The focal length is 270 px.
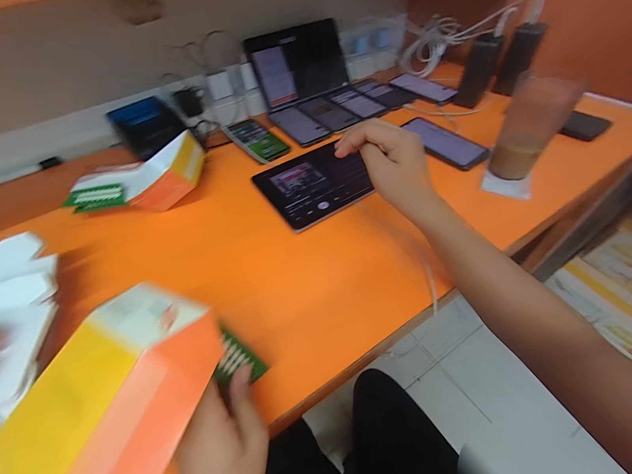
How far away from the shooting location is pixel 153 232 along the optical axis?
1.497 ft

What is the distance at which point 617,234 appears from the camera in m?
0.83

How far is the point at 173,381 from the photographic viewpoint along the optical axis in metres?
0.18

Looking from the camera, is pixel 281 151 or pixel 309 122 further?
pixel 309 122

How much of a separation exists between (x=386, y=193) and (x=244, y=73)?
0.55 m

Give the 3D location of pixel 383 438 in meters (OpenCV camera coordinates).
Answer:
(0.159, 0.473, 0.637)

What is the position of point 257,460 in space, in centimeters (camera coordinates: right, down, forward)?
(-4.5, 16.9, 20.6)

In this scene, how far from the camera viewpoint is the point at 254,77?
652mm

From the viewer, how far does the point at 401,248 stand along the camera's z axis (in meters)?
0.37

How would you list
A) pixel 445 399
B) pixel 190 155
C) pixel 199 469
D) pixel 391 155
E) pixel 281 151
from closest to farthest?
1. pixel 199 469
2. pixel 391 155
3. pixel 190 155
4. pixel 281 151
5. pixel 445 399

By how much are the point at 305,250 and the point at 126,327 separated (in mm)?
256

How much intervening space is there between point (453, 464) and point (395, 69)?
0.99 metres

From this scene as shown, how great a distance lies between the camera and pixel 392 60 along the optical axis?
30.16 inches

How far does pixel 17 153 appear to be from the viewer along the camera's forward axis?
556mm

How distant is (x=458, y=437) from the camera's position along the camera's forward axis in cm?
92.9

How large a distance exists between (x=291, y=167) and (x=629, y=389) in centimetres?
49.9

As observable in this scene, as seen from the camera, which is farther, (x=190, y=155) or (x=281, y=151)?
(x=281, y=151)

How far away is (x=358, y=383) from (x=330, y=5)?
41.22 inches

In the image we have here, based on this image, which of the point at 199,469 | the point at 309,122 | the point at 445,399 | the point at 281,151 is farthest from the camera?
the point at 445,399

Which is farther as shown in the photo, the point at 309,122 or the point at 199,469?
the point at 309,122

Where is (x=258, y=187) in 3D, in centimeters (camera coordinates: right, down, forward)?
(-10.2, -8.8, 48.1)

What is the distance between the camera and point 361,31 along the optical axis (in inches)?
30.29

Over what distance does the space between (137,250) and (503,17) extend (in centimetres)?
79.8
